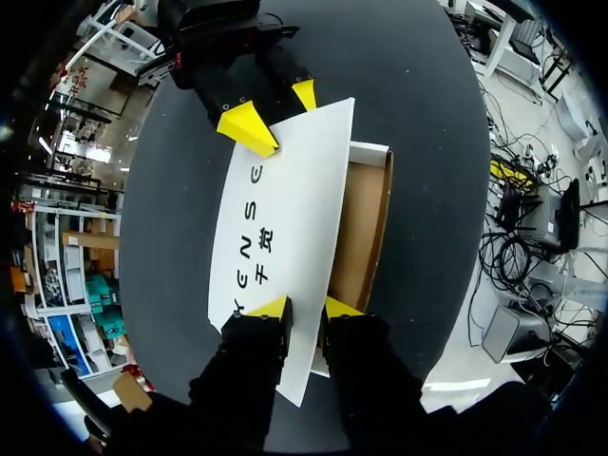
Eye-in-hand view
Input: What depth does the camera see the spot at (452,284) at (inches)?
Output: 5.6 in
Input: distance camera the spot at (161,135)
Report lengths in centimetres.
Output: 30.1 cm
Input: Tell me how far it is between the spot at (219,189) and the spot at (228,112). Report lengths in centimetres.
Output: 14.9 cm
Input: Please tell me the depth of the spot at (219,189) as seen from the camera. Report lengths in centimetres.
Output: 23.0 cm
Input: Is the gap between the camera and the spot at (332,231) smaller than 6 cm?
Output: no
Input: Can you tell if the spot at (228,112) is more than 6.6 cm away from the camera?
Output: yes
